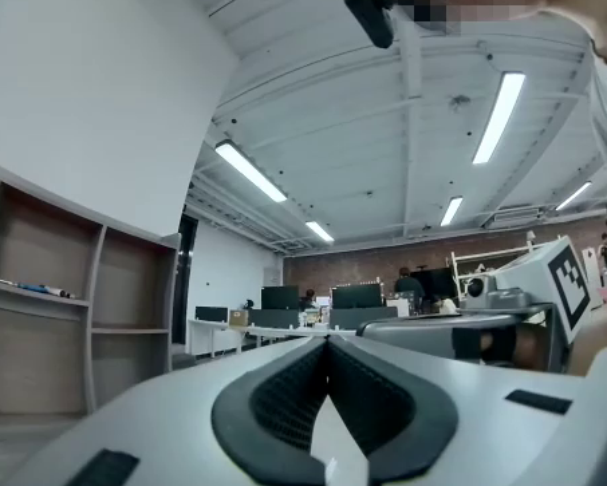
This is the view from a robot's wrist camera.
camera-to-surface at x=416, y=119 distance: 1.59 meters
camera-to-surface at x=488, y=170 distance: 2.37 meters
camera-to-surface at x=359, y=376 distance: 0.08 meters
